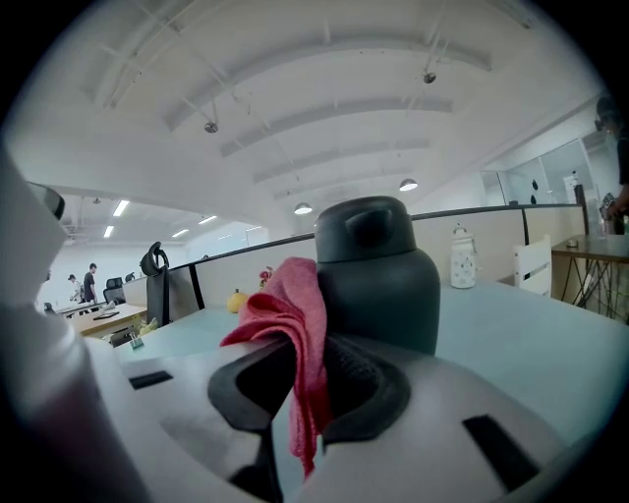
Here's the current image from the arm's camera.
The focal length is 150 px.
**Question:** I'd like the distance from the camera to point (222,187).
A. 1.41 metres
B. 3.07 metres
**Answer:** B

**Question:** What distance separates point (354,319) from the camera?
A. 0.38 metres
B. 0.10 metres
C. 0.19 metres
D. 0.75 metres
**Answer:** B

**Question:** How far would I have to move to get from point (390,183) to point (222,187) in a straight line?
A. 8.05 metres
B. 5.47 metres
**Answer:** B

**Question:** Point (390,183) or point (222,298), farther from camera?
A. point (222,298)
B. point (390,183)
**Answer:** B

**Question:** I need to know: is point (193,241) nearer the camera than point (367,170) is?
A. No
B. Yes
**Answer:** A

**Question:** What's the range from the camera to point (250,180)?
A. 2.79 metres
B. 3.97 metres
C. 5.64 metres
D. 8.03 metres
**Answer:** B

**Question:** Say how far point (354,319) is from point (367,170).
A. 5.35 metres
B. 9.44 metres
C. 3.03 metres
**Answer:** A

